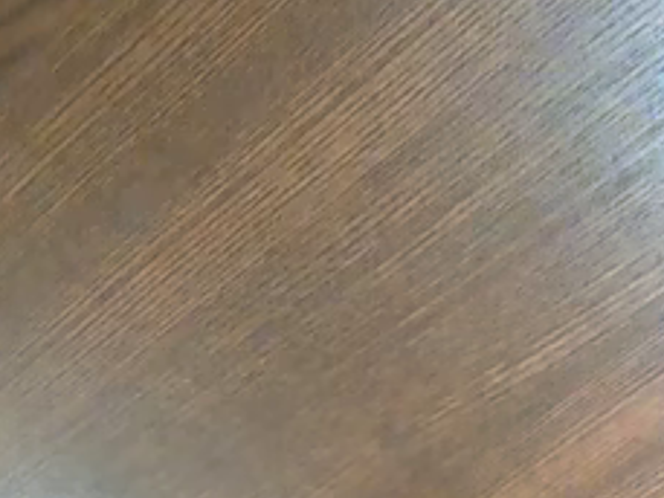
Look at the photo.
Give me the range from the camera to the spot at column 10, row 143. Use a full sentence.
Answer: Seen from the camera, the spot at column 10, row 143 lies at a depth of 27.9 centimetres.
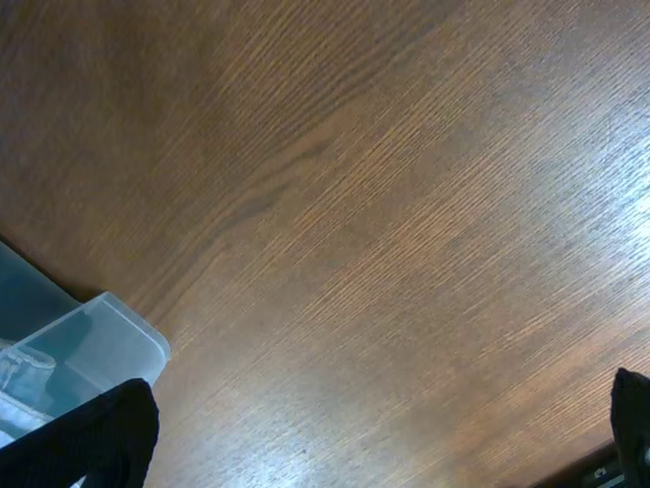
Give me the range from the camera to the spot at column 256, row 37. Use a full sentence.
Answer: Seen from the camera, the spot at column 256, row 37 lies at a depth of 25.3 centimetres.
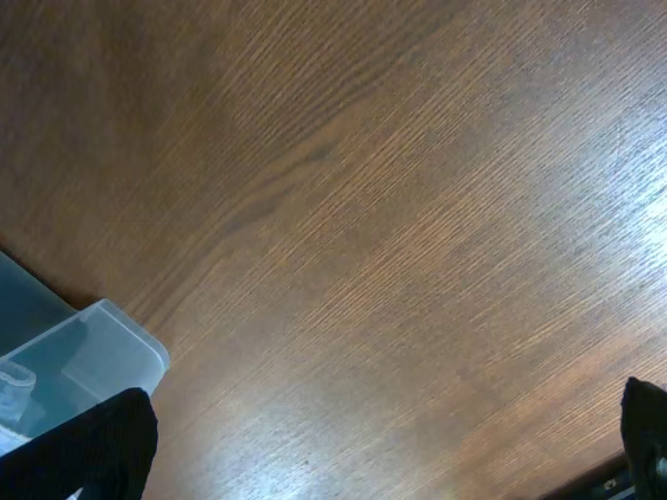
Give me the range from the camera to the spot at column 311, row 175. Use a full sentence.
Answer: Seen from the camera, the spot at column 311, row 175 lies at a depth of 27.8 centimetres.
